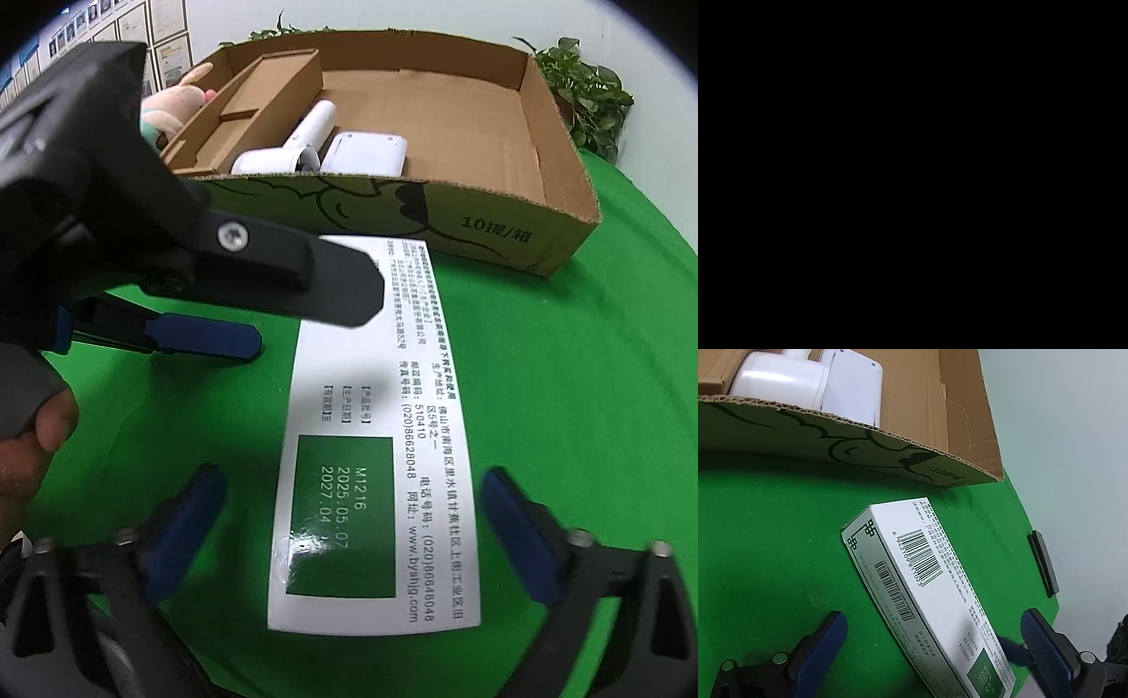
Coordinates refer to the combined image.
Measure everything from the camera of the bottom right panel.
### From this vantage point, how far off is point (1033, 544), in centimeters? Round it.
44

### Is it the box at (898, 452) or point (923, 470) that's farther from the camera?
point (923, 470)

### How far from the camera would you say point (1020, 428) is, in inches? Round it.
22

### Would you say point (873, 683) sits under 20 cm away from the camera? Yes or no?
yes

